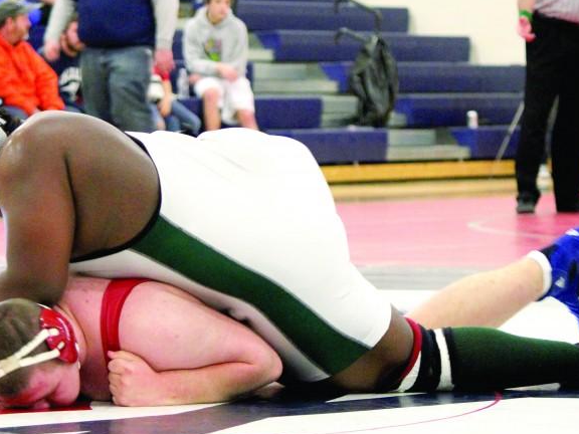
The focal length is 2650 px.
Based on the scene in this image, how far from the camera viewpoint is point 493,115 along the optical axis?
23.2 metres

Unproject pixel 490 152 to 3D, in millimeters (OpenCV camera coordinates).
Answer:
(1697, -548, 22534)

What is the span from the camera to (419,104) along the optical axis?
22.6 meters

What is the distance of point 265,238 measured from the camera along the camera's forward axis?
452cm

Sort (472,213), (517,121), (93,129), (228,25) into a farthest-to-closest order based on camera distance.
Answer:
(517,121), (228,25), (472,213), (93,129)

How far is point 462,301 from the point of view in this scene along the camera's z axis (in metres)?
5.36

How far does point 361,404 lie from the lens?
465 centimetres

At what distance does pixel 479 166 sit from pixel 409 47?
96.0 inches

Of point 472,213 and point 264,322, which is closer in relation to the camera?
point 264,322

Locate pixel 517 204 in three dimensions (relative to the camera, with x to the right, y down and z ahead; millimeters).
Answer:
(1179, -65, 13794)

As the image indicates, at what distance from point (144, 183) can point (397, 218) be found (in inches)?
368

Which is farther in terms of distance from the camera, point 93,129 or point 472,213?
point 472,213

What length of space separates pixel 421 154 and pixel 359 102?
2.39ft

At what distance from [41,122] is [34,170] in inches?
5.5

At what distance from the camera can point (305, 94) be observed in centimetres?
2265

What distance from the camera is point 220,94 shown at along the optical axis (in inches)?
759

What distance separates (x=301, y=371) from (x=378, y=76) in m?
17.1

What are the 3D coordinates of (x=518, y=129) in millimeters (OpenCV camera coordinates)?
(1952, -751, 22743)

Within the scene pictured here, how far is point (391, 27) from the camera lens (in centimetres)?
2536

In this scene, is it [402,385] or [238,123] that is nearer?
[402,385]

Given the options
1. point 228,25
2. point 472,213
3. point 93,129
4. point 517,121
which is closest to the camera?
point 93,129

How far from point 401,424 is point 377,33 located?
18.0 m

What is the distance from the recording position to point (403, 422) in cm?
427
